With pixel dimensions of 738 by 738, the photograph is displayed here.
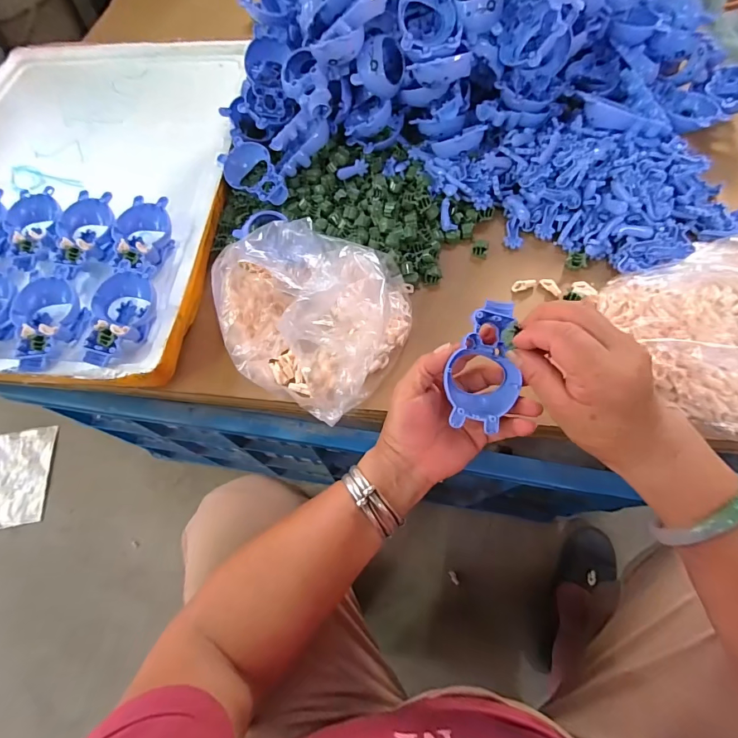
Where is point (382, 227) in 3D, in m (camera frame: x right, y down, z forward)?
(0.014, -0.160, 0.433)

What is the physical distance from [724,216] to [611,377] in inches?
14.75

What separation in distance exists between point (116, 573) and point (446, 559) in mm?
606

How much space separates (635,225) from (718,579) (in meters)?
0.333

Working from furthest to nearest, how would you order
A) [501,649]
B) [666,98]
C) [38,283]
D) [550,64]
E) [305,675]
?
[501,649]
[666,98]
[550,64]
[38,283]
[305,675]

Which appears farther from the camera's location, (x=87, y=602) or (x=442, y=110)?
(x=87, y=602)

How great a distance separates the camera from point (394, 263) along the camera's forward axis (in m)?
0.414

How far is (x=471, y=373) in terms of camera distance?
1.131 ft

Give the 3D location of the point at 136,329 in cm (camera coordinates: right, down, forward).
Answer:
(-22.9, -4.0, 37.7)

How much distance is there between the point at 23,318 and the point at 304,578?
0.372 meters

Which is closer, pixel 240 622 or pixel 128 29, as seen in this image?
pixel 240 622

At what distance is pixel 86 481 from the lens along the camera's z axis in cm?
80.7

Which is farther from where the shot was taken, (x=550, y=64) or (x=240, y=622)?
(x=550, y=64)

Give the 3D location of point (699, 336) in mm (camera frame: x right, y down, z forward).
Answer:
(304, -32, 377)

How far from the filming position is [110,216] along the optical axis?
412 millimetres

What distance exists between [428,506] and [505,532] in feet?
0.464

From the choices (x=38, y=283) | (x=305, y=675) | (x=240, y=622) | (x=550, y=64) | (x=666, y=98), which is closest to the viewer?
(x=240, y=622)

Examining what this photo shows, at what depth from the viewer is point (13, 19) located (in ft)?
3.143

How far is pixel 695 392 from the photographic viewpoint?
0.361 meters

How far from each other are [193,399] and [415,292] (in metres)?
0.263

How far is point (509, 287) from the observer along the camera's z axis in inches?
16.92

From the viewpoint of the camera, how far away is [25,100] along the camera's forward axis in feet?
1.741

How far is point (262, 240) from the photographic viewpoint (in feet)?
1.160
